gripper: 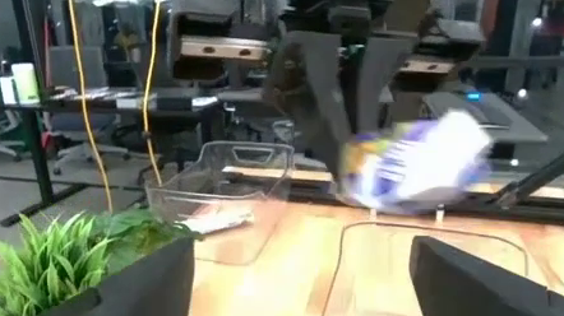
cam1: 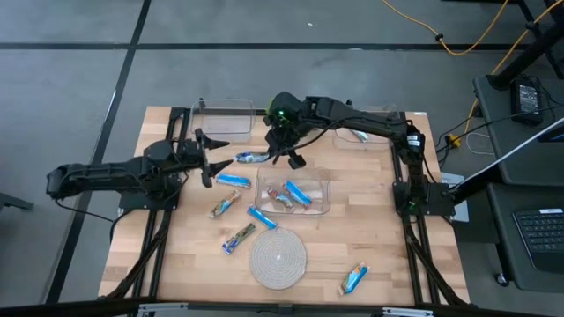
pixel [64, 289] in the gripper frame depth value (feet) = 1.1
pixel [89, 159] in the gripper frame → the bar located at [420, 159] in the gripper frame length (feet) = 14.8
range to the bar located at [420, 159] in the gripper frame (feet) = 0.4
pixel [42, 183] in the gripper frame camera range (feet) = 10.4
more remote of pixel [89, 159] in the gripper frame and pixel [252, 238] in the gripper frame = pixel [89, 159] in the gripper frame
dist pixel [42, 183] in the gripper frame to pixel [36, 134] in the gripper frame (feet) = 1.3
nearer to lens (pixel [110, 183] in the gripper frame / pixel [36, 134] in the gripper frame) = pixel [36, 134] in the gripper frame
